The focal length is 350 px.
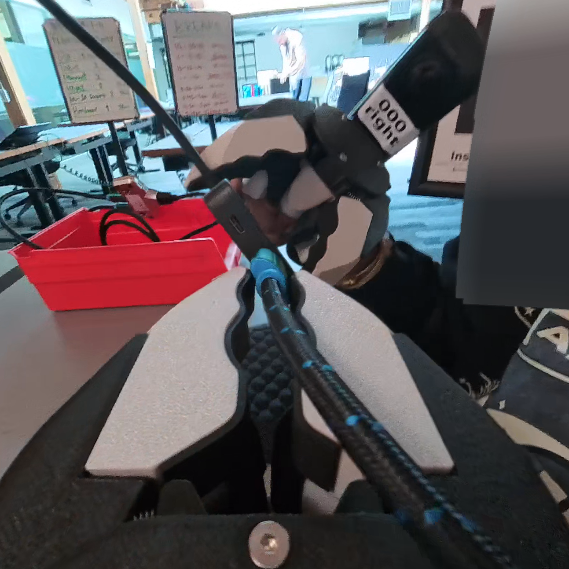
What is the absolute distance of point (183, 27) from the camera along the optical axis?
1.27 m

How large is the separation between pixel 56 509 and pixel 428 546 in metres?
0.06

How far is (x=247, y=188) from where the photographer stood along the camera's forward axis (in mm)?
228

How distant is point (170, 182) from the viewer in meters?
3.68

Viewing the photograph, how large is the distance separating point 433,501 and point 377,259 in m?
0.31

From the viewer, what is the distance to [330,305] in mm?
105

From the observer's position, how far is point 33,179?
2861 mm

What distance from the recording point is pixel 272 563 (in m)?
0.05

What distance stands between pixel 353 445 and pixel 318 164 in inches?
8.08

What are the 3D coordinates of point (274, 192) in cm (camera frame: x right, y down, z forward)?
(-0.7, -6.3, 24.4)

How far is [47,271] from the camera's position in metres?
0.48

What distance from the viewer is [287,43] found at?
13.841 ft

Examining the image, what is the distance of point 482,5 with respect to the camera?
48.6 cm

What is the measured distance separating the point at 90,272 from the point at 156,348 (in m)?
0.46

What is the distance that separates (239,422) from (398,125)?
0.23 metres

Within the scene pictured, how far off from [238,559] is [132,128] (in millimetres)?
4990

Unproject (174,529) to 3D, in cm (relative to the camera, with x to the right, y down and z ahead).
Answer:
(-1.6, 3.5, 4.9)

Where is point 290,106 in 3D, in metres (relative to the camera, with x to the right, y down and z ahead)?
(0.003, -0.111, 0.226)
